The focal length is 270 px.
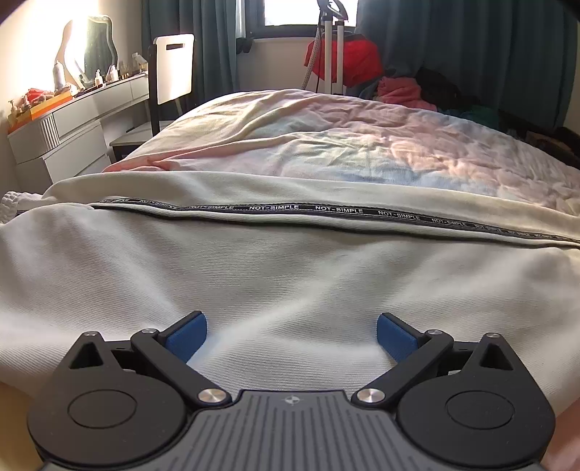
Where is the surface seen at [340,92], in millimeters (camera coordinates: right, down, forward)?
(243, -846, 1242)

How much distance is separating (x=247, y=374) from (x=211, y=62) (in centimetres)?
194.1

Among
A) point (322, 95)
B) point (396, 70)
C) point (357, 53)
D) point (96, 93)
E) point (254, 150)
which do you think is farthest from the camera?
point (396, 70)

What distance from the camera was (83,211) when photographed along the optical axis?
0.674 feet

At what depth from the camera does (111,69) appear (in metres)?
1.07

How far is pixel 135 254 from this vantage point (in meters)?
0.19

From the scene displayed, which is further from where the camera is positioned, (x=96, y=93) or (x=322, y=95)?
(x=96, y=93)

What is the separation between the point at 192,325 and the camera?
0.12 m

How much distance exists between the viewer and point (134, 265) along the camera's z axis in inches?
7.22

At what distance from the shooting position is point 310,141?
0.43 m

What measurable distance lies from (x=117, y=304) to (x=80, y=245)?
0.08 meters

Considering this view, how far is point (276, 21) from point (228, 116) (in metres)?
1.55

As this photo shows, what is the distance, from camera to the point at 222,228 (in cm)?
21.9

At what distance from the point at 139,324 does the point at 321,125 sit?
489 mm

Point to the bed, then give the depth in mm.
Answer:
[363,156], 410 mm

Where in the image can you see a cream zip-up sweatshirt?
[290,275]

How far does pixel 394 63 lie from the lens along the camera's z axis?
1.24 meters

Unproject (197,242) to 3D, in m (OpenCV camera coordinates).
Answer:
(-0.078, -0.008, 0.207)

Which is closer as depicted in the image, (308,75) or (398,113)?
(398,113)
